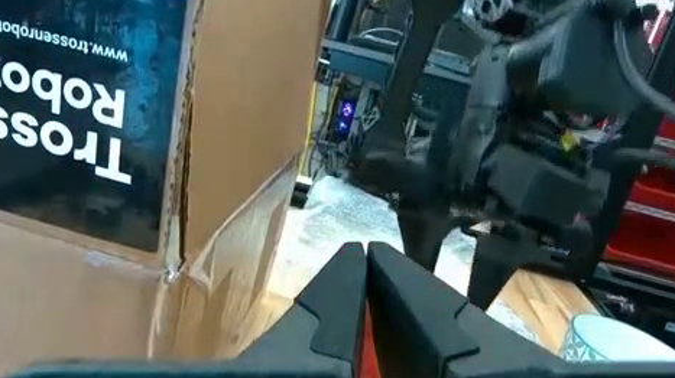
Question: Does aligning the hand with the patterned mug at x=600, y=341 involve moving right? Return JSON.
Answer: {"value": true}

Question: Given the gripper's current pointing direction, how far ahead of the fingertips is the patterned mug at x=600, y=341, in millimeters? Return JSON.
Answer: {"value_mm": 185}

